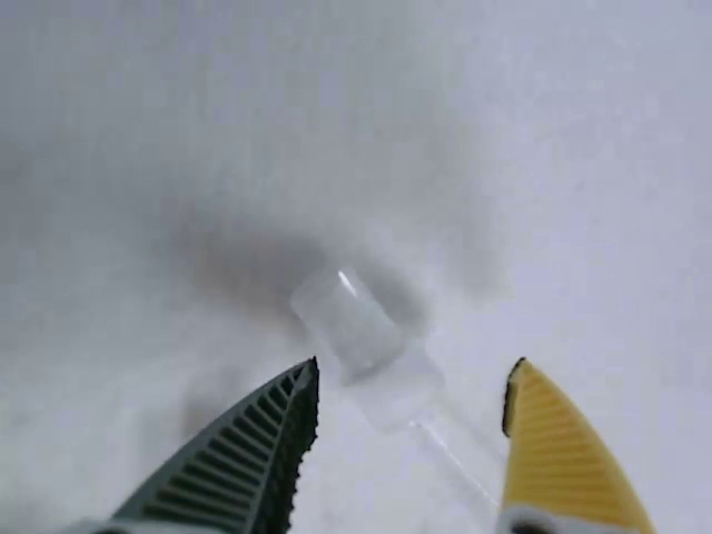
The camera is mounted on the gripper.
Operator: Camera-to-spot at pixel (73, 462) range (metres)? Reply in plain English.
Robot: About 0.145 m.
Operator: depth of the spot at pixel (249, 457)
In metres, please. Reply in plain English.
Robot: Approximately 0.090 m.
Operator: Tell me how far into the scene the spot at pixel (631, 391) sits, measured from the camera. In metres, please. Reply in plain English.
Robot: 0.191 m from the camera.
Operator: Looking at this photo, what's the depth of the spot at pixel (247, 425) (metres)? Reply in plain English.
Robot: It's roughly 0.096 m from the lens.
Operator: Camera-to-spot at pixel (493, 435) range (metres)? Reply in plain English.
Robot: Close to 0.179 m.
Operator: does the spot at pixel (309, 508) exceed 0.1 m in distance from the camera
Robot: Yes.
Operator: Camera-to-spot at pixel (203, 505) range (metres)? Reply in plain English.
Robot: 0.081 m from the camera.
